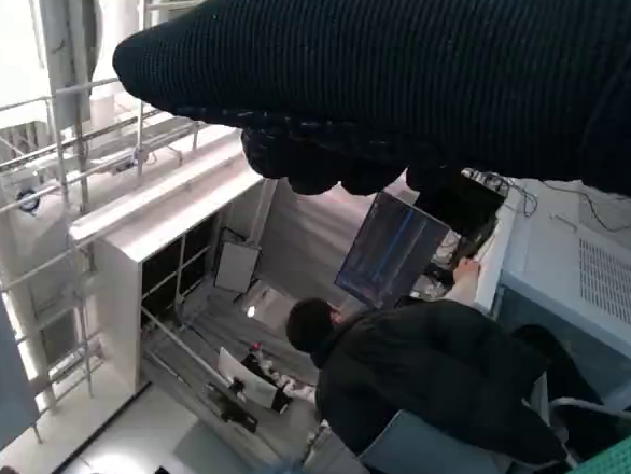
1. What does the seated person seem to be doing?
Working at a computer desk
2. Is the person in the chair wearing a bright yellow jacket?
No, it's dark.
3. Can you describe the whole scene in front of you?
The view is tilted and shows an indoor workspace where a dark-haired person in a black jacket sits on a chair at a desk with a screen. A dark ribbed glove or sleeve fills much of the top of the view. White railings and pale structures are on the left, and a light cabinet with a vented panel is on the right.
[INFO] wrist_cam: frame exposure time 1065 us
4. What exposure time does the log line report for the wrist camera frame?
1065 us
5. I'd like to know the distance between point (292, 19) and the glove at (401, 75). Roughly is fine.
2 cm
